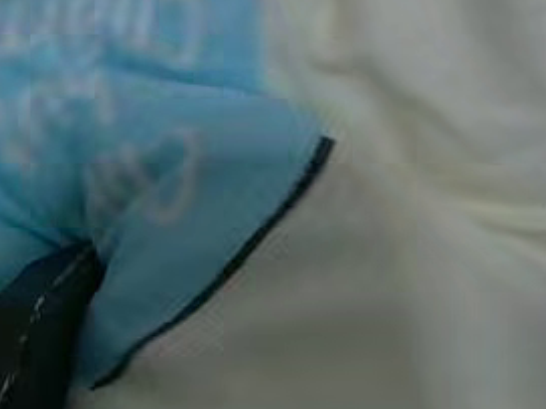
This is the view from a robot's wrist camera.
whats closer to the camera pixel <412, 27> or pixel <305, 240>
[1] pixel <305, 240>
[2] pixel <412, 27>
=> 1
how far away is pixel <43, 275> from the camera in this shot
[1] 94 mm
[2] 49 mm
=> 1
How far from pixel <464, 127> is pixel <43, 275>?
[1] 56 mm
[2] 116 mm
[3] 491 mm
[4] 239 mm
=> 1
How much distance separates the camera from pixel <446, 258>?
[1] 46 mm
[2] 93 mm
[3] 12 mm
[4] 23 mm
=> 2
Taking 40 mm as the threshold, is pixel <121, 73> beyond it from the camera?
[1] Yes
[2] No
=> 1
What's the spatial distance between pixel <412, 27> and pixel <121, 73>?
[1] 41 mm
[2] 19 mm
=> 1
